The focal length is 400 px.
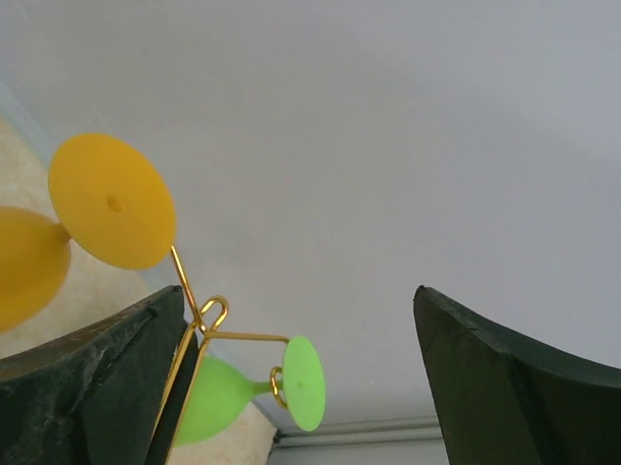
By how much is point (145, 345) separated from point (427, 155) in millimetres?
354

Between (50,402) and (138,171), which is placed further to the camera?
(138,171)

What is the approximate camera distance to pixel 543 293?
0.465 m

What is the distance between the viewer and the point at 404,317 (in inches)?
21.27

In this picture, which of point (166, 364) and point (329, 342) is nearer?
point (166, 364)

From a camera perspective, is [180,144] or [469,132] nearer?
[469,132]

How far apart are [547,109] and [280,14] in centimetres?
25.4

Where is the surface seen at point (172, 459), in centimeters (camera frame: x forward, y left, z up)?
(52.2, 18.4, -30.2)

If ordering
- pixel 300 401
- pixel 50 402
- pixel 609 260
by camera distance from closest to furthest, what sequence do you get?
pixel 50 402 → pixel 300 401 → pixel 609 260

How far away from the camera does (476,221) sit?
17.06 inches

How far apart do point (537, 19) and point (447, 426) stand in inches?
13.25

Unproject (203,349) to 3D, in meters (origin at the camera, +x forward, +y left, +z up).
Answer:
(0.252, 0.068, -0.074)

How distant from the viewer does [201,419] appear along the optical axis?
13.51 inches

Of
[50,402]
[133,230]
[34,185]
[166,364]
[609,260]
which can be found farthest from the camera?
[34,185]

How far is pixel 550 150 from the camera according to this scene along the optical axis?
1.222 ft

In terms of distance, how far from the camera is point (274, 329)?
0.612 m

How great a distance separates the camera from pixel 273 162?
45.0 cm

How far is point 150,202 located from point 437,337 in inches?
6.66

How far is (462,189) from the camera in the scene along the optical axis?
41.7cm

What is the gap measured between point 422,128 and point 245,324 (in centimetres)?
39.5

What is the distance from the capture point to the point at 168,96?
43.1 cm

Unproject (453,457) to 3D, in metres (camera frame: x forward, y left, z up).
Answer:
(0.111, -0.040, -0.063)
